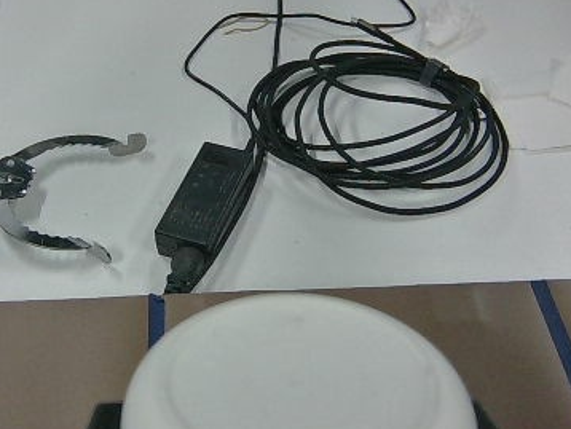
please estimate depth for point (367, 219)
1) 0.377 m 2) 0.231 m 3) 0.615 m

3)

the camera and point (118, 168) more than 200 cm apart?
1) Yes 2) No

2)

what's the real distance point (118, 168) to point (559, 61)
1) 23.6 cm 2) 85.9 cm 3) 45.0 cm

3)

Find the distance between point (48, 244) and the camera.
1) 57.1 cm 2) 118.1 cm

1)

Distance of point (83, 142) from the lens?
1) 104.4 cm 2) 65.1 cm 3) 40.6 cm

2)

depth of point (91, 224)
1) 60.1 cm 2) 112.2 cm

1)

